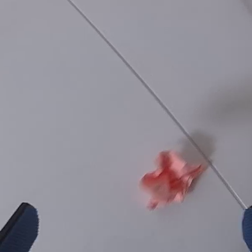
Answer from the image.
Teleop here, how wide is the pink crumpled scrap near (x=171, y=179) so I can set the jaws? 1.2 inches
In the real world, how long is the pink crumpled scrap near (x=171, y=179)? 1.9 inches
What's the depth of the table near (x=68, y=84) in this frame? 9.4 inches
